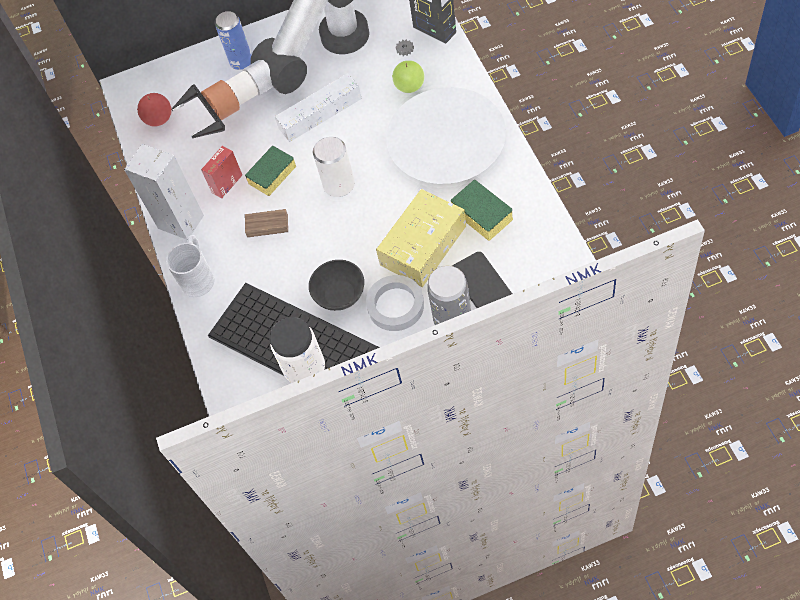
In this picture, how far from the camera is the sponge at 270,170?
Somewhere near 2.22 m.
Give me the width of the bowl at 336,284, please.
Roughly 0.11 m.
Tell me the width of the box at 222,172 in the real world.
I'd say 0.08 m.
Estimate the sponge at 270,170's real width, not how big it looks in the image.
I'd say 0.07 m.
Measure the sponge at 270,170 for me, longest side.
I'd put the sponge at 270,170 at 0.10 m.
